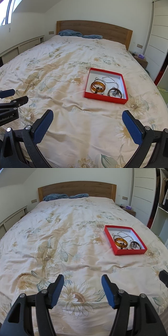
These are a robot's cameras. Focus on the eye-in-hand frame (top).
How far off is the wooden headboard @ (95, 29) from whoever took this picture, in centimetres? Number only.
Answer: 150.1
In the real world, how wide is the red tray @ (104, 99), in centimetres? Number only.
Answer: 21.6
